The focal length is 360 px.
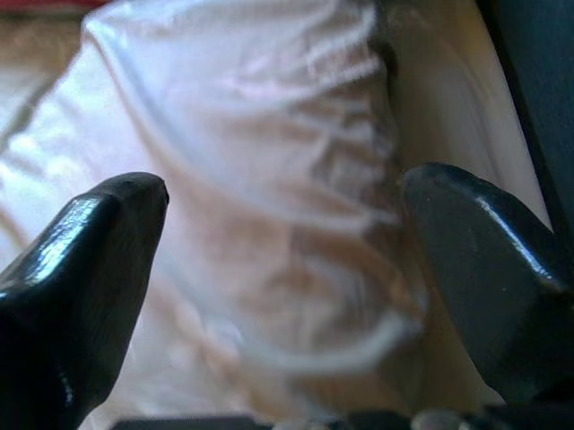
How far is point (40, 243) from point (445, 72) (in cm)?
48.9

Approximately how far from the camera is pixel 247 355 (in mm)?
164

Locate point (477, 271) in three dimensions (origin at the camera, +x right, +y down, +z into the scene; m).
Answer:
(0.038, 0.012, 0.071)

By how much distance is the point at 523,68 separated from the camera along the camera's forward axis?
387 mm

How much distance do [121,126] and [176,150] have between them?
78 millimetres

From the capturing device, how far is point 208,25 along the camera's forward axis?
0.369m

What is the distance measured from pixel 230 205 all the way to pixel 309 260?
61mm

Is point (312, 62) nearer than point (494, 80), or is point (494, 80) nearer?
point (312, 62)

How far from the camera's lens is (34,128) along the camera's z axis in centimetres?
34.2

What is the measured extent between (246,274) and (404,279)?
9.9 cm

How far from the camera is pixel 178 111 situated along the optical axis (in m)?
0.294

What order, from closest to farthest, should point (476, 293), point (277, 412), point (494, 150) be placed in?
point (476, 293) < point (277, 412) < point (494, 150)

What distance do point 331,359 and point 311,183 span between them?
10.2 centimetres

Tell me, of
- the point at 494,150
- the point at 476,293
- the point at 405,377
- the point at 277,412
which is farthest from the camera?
the point at 494,150

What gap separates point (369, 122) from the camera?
260 mm

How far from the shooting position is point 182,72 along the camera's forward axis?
1.092ft

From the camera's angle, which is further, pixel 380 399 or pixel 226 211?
pixel 226 211

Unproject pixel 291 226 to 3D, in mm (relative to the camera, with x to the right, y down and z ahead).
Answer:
(3, 10, 203)

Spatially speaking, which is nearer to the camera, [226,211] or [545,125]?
[226,211]

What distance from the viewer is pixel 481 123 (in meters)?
0.404

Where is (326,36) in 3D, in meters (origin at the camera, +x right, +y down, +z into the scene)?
(0.034, -0.145, 0.305)

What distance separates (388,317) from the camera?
0.199 meters
